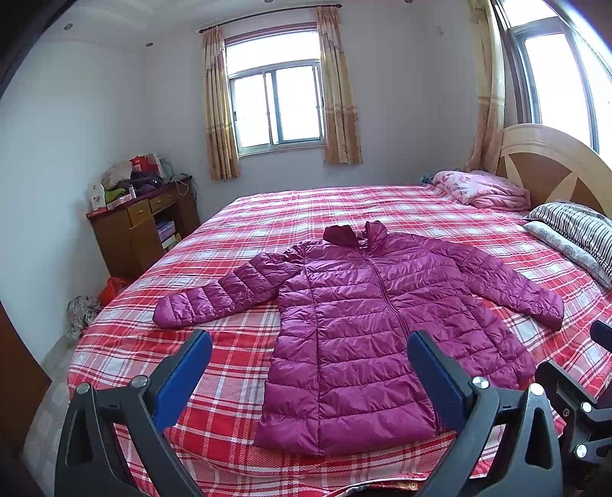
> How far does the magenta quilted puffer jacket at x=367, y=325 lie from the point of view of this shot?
around 14.3 inches
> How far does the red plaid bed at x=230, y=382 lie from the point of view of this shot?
around 11.9 inches
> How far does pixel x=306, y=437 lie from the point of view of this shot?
around 8.5 inches
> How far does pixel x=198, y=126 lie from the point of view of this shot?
around 79.5 inches
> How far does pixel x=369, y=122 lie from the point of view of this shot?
around 76.6 inches
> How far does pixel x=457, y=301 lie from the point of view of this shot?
around 14.5 inches
